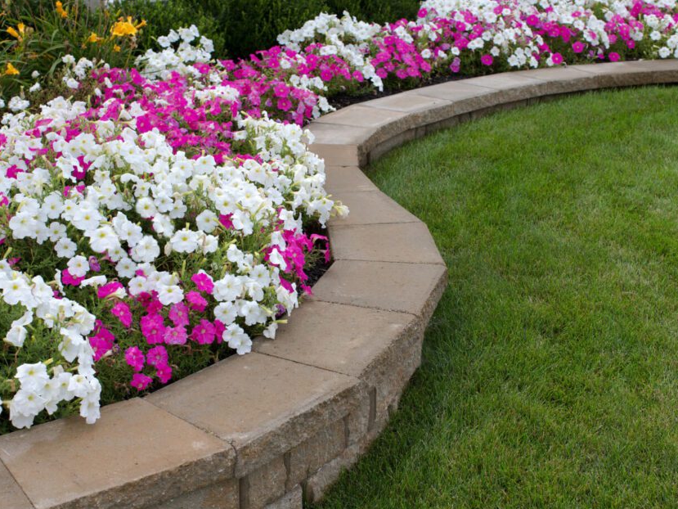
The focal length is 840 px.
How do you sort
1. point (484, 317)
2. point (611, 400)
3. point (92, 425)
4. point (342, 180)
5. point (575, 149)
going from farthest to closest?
1. point (575, 149)
2. point (342, 180)
3. point (484, 317)
4. point (611, 400)
5. point (92, 425)

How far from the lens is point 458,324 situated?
3.03 m

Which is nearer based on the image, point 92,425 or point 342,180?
point 92,425

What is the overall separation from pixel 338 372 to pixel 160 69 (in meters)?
3.30

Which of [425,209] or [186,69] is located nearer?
[425,209]

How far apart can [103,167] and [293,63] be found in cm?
246

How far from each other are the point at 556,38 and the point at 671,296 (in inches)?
158

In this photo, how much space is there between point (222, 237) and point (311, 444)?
89cm

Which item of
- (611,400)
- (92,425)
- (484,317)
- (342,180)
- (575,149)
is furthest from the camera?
(575,149)

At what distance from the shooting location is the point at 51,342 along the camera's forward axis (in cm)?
223

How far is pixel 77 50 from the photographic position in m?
4.94

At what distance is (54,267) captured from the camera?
2.73 m

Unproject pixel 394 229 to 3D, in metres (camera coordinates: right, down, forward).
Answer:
(0.23, -0.10, 3.42)

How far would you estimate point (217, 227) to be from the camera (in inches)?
111

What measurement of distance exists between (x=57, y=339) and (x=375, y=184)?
245cm

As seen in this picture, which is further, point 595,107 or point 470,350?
point 595,107

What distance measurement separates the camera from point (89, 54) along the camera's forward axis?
4932mm

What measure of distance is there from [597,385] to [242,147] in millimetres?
1958

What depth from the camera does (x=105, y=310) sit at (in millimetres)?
2481

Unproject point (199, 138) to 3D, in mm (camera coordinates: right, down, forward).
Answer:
(-589, -490, 3566)

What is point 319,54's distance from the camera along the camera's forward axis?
18.2 feet

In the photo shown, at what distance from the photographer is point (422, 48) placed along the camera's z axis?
241 inches

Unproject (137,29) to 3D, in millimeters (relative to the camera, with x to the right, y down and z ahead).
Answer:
(-1305, -1462, 5463)
